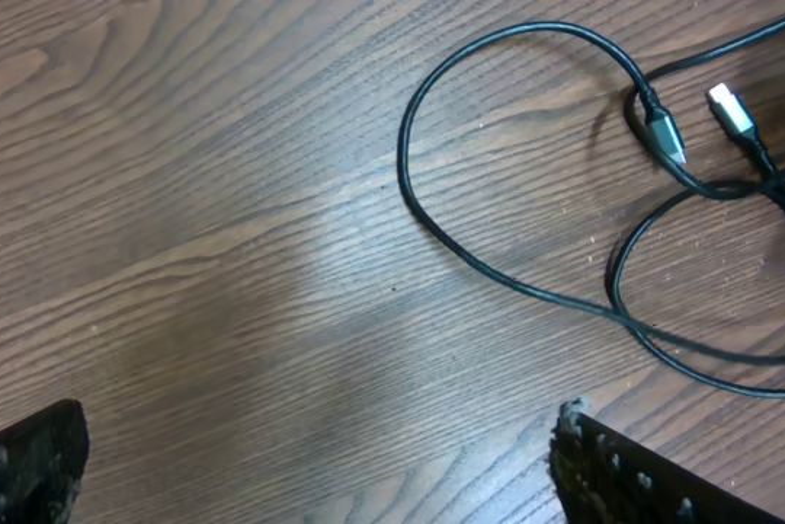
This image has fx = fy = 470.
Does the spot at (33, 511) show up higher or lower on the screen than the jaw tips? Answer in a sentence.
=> The spot at (33, 511) is lower in the photo.
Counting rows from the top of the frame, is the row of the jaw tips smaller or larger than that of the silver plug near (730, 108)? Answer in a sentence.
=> The row number is larger for the jaw tips.
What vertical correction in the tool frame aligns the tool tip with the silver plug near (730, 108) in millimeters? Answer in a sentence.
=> The vertical component of the silver plug near (730, 108)'s offset from the gripper axis, in the wrist image, is 36 millimetres up.
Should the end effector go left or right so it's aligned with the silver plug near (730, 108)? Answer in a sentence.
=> Measured against the claw, the silver plug near (730, 108) lies right.
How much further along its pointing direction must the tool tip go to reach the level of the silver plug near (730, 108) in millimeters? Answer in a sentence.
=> Looking down the gripper's axis, the fingertips are behind the silver plug near (730, 108) by 192 millimetres.
